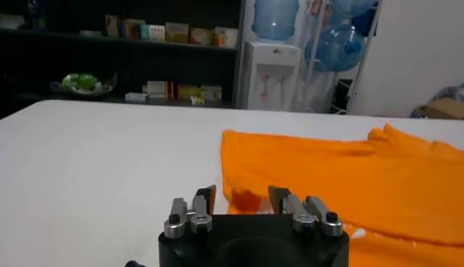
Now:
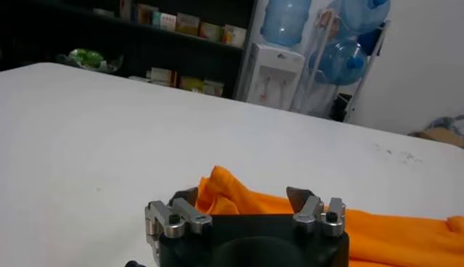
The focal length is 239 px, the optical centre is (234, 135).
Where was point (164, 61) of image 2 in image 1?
[158, 73]
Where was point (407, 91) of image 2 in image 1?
[408, 67]
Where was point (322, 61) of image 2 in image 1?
[319, 50]
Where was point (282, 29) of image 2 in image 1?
[274, 23]
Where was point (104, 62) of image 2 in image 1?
[99, 83]
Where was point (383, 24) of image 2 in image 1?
[377, 3]
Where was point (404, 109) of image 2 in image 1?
[406, 85]
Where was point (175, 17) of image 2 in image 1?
[164, 27]
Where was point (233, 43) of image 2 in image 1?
[226, 45]
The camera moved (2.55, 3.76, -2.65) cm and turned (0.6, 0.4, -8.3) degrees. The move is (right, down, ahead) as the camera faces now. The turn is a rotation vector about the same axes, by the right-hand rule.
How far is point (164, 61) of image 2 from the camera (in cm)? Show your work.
Same point in image 1: (158, 73)
Lens distortion: small
Without the rotation = (158, 73) rotated by (-0.6, -0.4, 8.3) degrees = (166, 65)
Shift in y = 65 - 61 = 4 px, too small to triangulate
Depth ~ 172.6 cm
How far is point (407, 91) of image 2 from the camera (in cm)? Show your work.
Same point in image 1: (408, 67)
Lens distortion: small
Without the rotation = (408, 67) rotated by (-0.6, -0.4, 8.3) degrees = (413, 96)
Shift in x = 413 - 407 = 6 px, too small to triangulate
Depth ~ 195.0 cm
